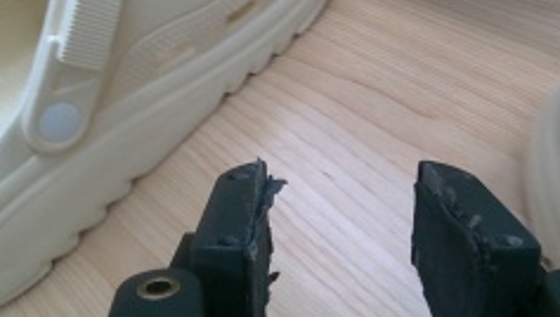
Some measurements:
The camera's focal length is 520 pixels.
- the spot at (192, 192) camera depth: 22.3 cm
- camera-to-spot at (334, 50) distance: 24.8 cm
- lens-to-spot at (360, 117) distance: 22.3 cm
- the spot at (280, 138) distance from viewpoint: 22.7 cm
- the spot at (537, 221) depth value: 17.1 cm
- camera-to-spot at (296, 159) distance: 21.8 cm
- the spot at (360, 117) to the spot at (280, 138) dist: 3.6 cm
